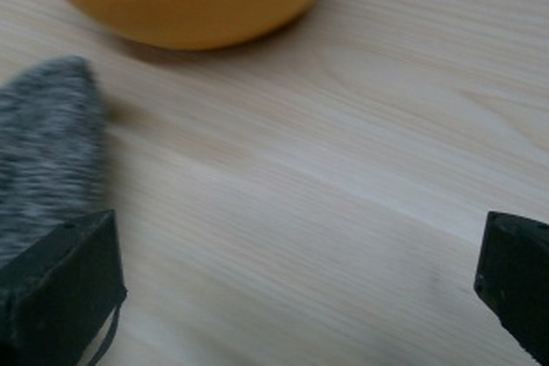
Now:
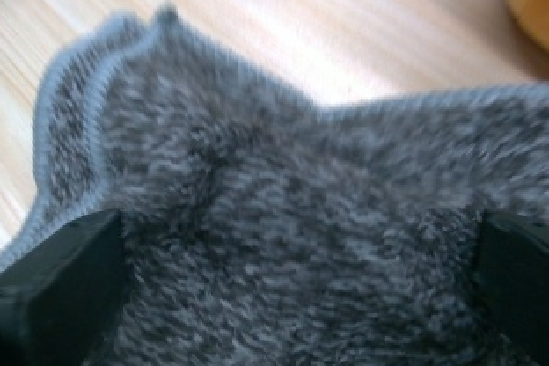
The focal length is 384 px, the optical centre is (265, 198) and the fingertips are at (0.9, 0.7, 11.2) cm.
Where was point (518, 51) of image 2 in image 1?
[126, 44]
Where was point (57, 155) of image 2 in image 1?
out of view
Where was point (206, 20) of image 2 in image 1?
out of view
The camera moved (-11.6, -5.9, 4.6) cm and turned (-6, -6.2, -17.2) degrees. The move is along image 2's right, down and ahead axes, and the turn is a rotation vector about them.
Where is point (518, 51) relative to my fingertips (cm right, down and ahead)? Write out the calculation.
In image 1: (126, 44)
Lens distortion: small
Corrected for the turn = (126, 44) rotated by (6, 6.2, 17.2) degrees = (223, -29)
Shift in x = 223 - 518 = -295 px
Pixels from centre = 223 - 265 = -42 px
Depth = (focal length * move right - pixels from centre * move ahead) / shift = (384 * (-11.6) - (-42) * 4.6) / (-295) = (-4454.4 - (-193.2)) / (-295) = -4261.2 / (-295) = 14.4 cm
Right of the camera = (x - centre x) * depth / focal length = (518 - 265) * 14.4 / 384 = 9.5 cm
Down from the camera = (y - centre y) * depth / focal length = (51 - 198) * 14.4 / 384 = -5.5 cm
Offset = (right, down, depth) - fingertips = (9.5, -5.5, 14.4) - (0.9, 0.7, 11.2) = (8.6, -6.2, 3.2) cm
Between the fingers? no
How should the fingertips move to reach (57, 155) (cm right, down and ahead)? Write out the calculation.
In image 1: out of view, so can't triangulate
Estimated depth: about 10.3 cm
Right of the camera = (x - centre x) * depth / focal length = (57 - 265) * 10.3 / 384 = -5.6 cm
Down from the camera = (y - centre y) * depth / focal length = (155 - 198) * 10.3 / 384 = -1.2 cm
Offset = (right, down, depth) - fingertips = (-5.6, -1.2, 10.3) - (0.9, 0.7, 11.2) = (-6.5, -1.9, -0.9) cm
Between the fingers? no
